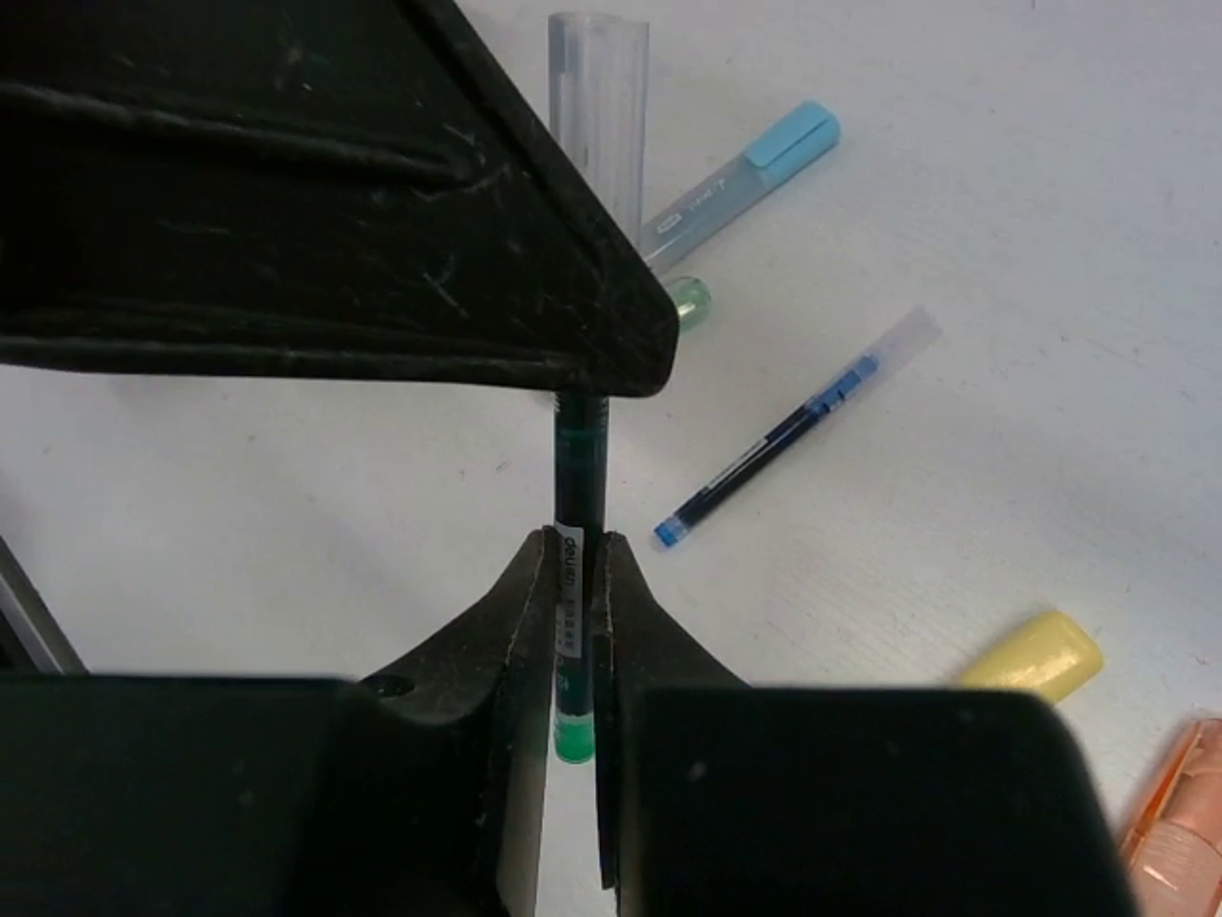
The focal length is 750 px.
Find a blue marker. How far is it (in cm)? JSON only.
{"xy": [913, 333], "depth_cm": 30.5}
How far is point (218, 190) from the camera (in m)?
0.078
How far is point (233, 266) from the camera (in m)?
0.081
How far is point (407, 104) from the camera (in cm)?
8.1
